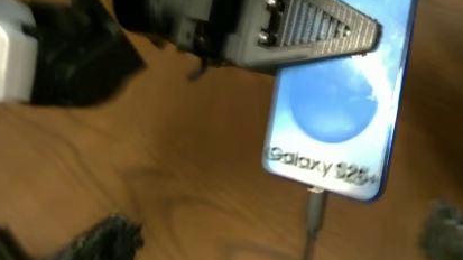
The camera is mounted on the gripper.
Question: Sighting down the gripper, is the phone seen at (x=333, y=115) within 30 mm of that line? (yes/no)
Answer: no

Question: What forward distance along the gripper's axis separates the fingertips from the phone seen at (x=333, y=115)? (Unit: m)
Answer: 0.110 m

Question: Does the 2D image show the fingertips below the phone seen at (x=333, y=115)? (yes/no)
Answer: yes

